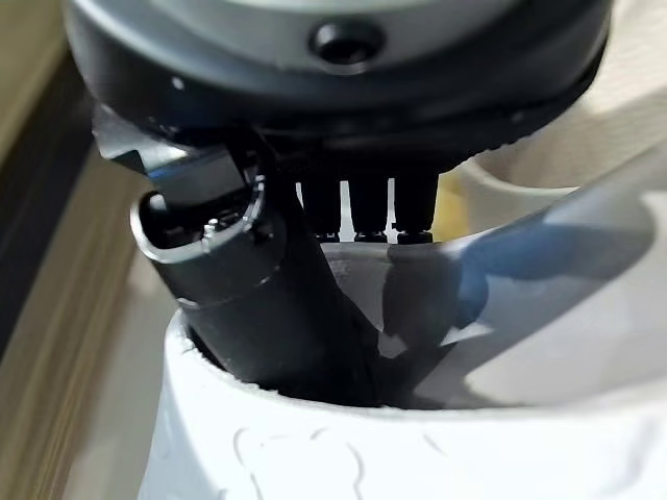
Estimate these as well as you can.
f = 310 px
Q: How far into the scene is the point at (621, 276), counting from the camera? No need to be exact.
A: roughly 110 mm
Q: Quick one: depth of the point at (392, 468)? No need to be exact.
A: roughly 56 mm
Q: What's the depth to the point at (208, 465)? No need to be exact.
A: roughly 72 mm
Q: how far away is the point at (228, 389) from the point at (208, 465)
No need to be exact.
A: roughly 18 mm
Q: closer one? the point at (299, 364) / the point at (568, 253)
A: the point at (299, 364)
